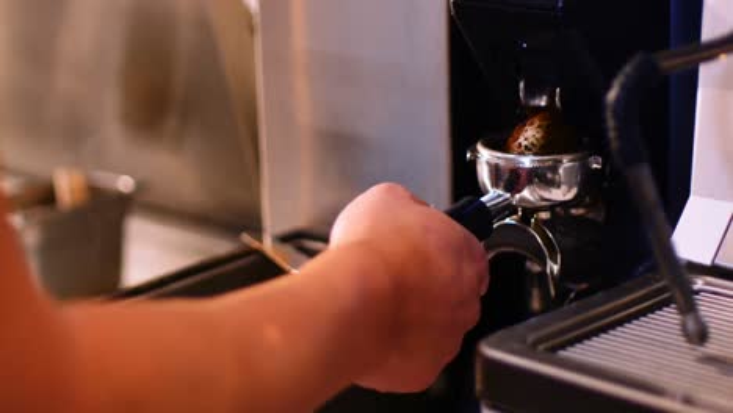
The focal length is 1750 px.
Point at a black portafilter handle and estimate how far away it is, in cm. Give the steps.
Location: (480, 213)
Opposite edges: (453, 219), (509, 207)
Apparent size = √((509 - 453)² + (219 - 207)²) = 57 px
Physical size ≈ 3.3 cm
Depth = focal length × physical size / apparent size = 1750 × 3.3 / 57 = 101.3 cm
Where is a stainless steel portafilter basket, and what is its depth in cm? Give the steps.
Location: (534, 175)
Opposite edges: (476, 171), (591, 180)
Apparent size = √((591 - 476)² + (180 - 171)²) = 115 px
Physical size ≈ 6.7 cm
Depth = focal length × physical size / apparent size = 1750 × 6.7 / 115 = 102.0 cm
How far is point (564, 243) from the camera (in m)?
1.07
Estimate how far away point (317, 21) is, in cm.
119.9
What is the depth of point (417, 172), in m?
1.15
